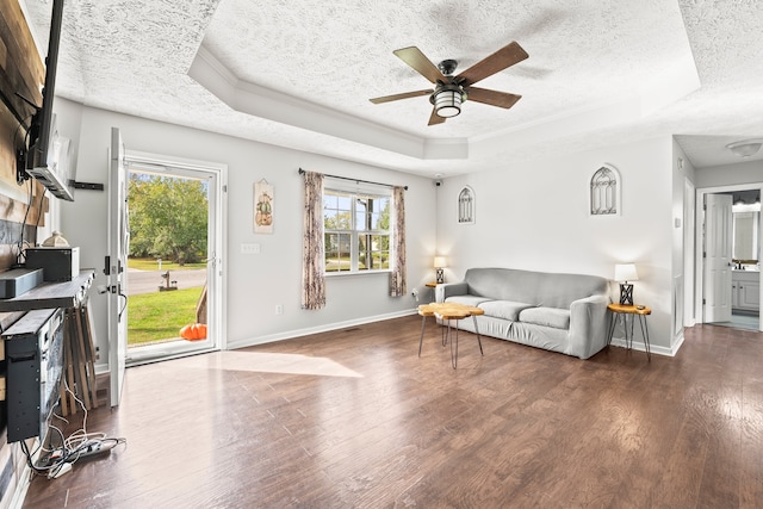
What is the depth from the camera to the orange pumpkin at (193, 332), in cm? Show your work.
Opposite edges: (179, 334), (207, 330)
Actual size across the line of sight ≈ 35.1 cm
Size in the image = √((207 − 179)² + (334 − 330)²) = 28 px
Focal length ≈ 350 px
Depth = focal length × actual size / size in the image = 350 × 35.1 / 28 = 438.8 cm
